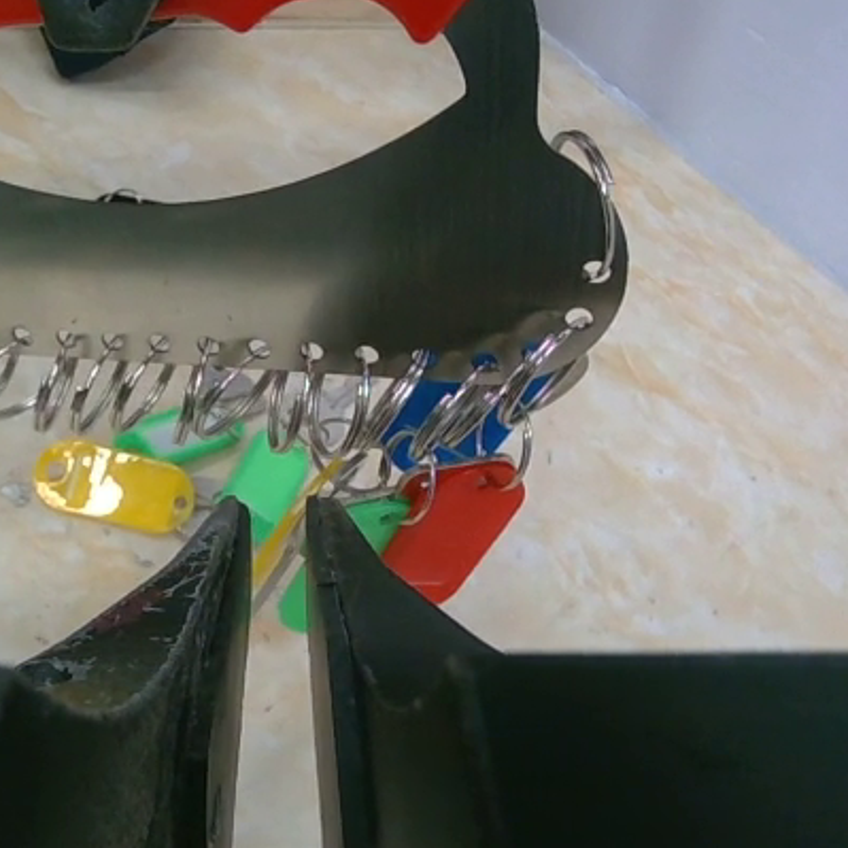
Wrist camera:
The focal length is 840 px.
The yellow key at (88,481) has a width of 2.1 cm.
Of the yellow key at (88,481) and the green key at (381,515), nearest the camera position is the green key.
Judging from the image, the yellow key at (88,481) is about 4.9 cm long.
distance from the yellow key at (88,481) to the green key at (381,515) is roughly 12.0 cm
